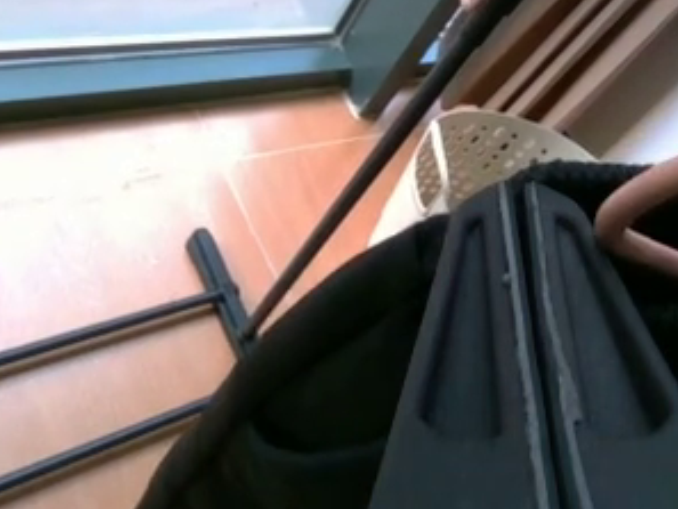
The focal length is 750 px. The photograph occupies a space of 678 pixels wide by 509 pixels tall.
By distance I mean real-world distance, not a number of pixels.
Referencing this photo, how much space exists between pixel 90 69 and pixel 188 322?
45.8 cm

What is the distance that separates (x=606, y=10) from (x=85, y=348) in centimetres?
106.0

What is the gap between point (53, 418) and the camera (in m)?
1.039

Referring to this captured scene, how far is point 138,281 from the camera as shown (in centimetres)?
117.4

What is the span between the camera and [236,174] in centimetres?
133.5

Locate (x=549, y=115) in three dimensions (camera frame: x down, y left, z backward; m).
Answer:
(-0.297, -0.446, -1.532)

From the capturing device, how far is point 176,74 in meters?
1.352

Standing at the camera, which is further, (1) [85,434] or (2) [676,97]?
(2) [676,97]

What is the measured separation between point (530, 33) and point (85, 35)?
2.607 feet

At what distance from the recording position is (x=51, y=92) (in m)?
1.233

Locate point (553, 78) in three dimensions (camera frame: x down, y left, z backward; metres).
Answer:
(-0.362, -0.440, -1.477)

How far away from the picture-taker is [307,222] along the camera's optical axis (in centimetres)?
134.7

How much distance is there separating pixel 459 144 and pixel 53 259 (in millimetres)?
674

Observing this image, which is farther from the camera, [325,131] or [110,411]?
[325,131]

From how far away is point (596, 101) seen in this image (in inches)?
62.81

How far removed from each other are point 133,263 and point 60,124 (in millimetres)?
263

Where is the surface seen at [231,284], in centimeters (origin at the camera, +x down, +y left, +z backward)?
(4.6, 16.2, -121.3)

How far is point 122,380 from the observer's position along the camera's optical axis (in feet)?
3.596

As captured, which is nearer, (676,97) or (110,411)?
(110,411)

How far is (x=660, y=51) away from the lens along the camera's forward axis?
4.754 feet

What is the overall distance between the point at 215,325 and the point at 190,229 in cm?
16.8
